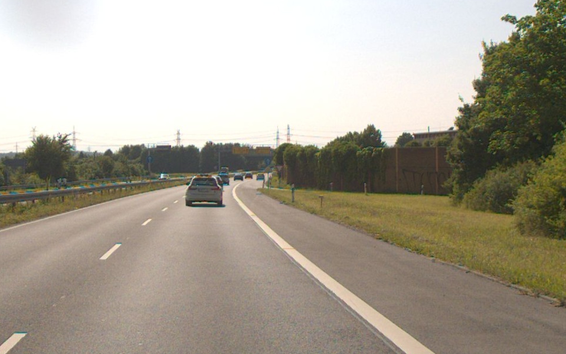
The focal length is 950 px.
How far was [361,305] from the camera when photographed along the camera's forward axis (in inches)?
463

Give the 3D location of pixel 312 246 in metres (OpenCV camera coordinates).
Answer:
(0.67, 1.51, 21.91)

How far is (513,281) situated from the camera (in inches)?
553

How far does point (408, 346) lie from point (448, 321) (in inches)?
70.6

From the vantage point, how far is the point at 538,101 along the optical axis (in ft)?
111

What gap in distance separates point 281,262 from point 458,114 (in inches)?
2124

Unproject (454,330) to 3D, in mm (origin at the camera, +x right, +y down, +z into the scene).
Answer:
(1766, 1510, 10007)

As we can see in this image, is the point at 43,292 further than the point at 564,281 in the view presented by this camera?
No

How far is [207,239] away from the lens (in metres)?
23.9

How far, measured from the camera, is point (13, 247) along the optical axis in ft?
67.2

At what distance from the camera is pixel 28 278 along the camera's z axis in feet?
47.4

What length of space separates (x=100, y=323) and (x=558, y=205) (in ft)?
57.1

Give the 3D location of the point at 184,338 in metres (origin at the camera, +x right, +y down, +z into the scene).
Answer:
(-0.96, 1.50, 9.25)

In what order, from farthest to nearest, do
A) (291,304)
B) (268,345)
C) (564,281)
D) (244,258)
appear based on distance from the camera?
(244,258) > (564,281) > (291,304) > (268,345)

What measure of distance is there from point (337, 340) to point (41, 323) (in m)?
3.13

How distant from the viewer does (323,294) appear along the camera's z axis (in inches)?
507

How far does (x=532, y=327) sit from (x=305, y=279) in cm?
506

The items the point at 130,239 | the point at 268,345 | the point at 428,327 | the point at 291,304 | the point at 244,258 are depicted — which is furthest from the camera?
the point at 130,239

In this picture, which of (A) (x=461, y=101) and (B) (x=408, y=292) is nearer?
(B) (x=408, y=292)

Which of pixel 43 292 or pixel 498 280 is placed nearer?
pixel 43 292

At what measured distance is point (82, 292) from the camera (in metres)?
12.6

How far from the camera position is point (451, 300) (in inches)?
488

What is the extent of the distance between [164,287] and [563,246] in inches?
486
